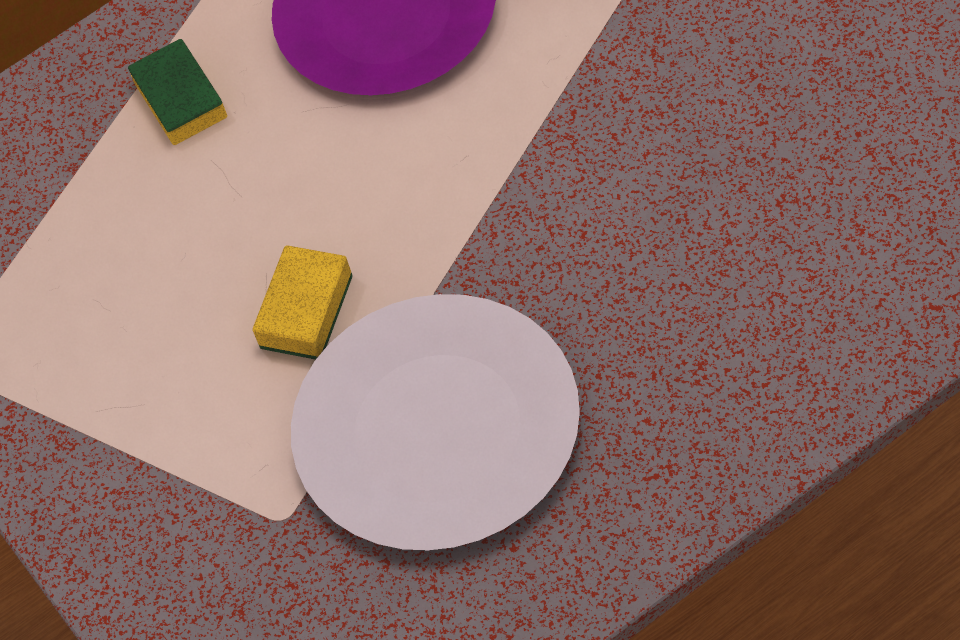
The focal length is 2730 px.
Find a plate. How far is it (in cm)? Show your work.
Location: (435, 422)
Edges: (295, 462), (574, 382)
Size in pixels = sqrt((574 - 295)^2 + (462 - 382)^2) = 290 px
Actual size: about 26.6 cm
Depth = focal length * actual size / size in pixels = 2730 * 26.6 / 290 = 250.4 cm
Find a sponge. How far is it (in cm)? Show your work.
Location: (302, 302)
Edges: (283, 352), (321, 252)
Size in pixels = sqrt((321 - 283)^2 + (352 - 252)^2) = 107 px
Actual size: about 10.3 cm
Depth = focal length * actual size / size in pixels = 2730 * 10.3 / 107 = 262.8 cm
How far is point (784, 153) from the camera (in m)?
2.627
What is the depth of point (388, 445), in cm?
251.6
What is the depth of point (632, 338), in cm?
254.5
